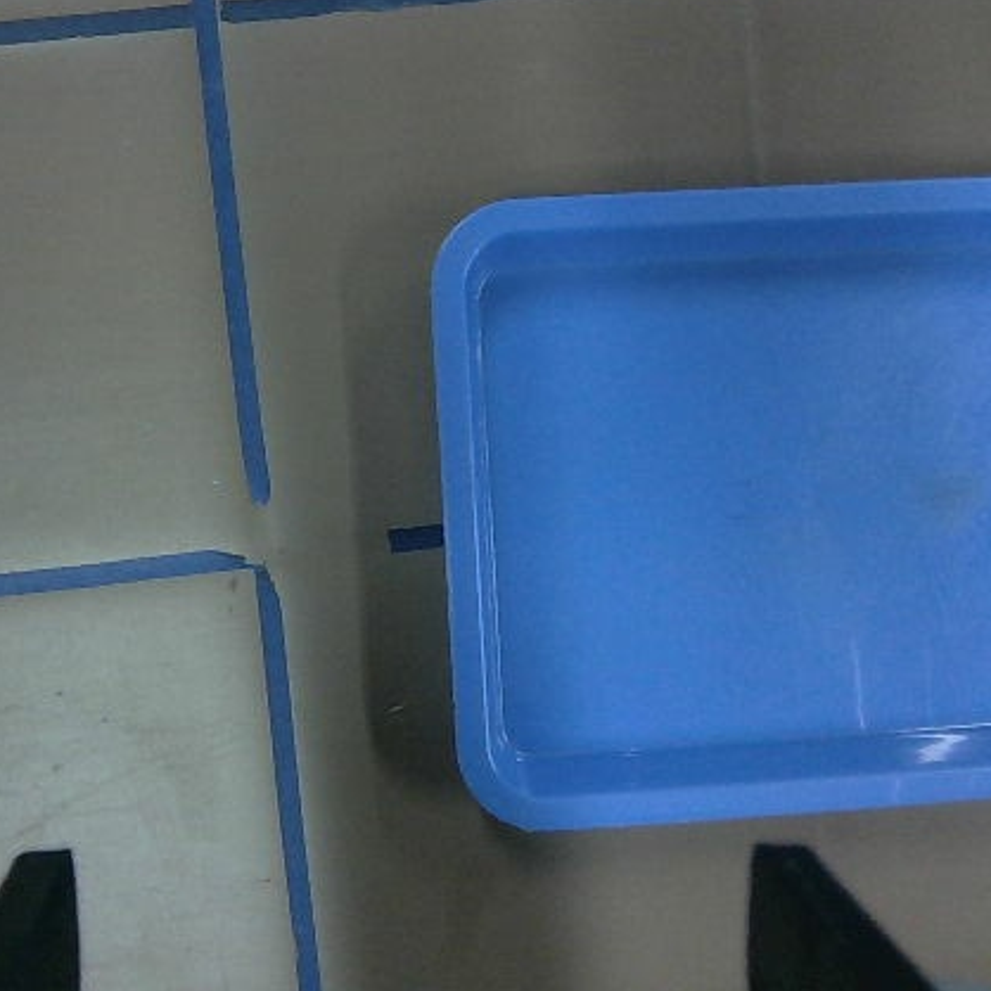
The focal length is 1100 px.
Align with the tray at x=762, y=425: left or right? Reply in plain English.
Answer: The side of the gripper that the tray at x=762, y=425 is on is the right.
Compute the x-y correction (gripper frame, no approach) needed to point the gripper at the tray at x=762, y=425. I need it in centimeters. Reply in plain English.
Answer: The alignment correction needed for the tray at x=762, y=425 in the end effector's frame is 18.0 centimeters right and 3.9 centimeters up.
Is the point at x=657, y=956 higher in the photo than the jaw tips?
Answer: No.
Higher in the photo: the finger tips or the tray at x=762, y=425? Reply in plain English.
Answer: In the photo, the tray at x=762, y=425 appears higher than the finger tips.
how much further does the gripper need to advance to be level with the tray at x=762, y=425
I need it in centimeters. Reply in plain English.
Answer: The tray at x=762, y=425 lies ahead of the gripper tips, along the gripper axis, by 33.7 centimeters.
